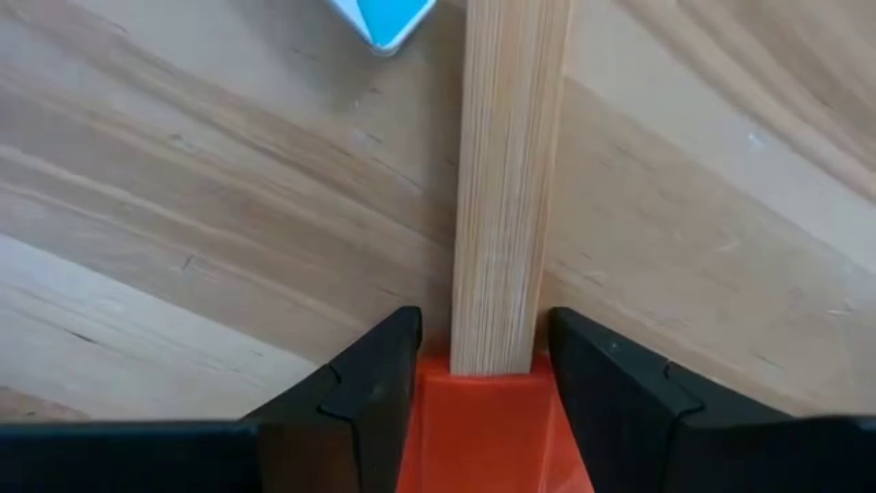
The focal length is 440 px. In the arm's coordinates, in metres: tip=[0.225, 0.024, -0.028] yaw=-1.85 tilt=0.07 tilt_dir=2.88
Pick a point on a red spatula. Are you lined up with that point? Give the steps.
Red spatula: at (496, 410)
Going straight down, the gripper lands at: (487, 322)
Offset right in the picture ≈ 0.001 m
Offset up in the picture ≈ -0.010 m
Picture right, in the arm's axes = (cos(yaw), sin(yaw)) = (cos(-1.85), sin(-1.85)) = (-0.276, -0.961)
Picture up, in the arm's axes = (-sin(yaw), cos(yaw)) = (0.961, -0.276)
Move = offset right × picture right + offset up × picture up = 0.001 × (-0.276, -0.961) + (-0.010) × (0.961, -0.276) = (-0.010, 0.002) m
Target = tip + move = (0.225, 0.024) + (-0.010, 0.002) = (0.215, 0.026) m
Length of the move = √((-0.010)² + 0.002²) = 0.010 m
Lined up (within 0.02 m)? 0.010 < 0.02, so yes
